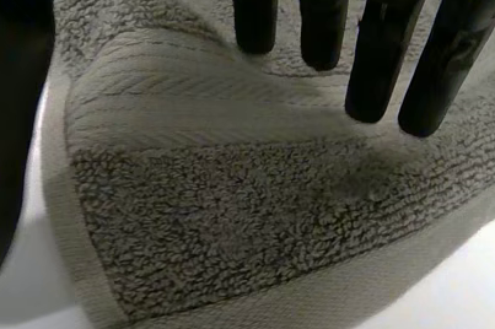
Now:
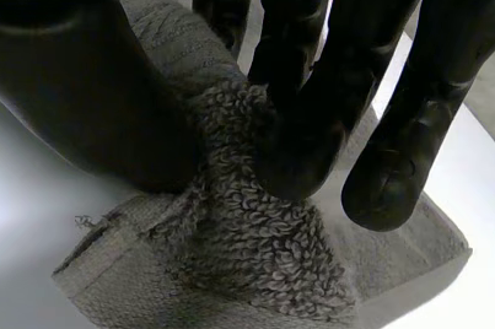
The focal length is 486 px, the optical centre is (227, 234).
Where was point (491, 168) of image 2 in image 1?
out of view
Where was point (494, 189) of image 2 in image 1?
out of view
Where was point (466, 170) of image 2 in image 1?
out of view
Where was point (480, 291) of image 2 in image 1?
out of view
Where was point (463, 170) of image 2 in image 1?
out of view
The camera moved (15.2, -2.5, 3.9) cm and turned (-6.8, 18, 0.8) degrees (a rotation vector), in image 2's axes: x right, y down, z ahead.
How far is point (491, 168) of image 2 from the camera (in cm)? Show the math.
Match in image 1: out of view, so can't triangulate
Depth ~ 56.4 cm
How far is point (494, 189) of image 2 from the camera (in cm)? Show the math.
Match in image 1: out of view, so can't triangulate
Depth ~ 53.7 cm
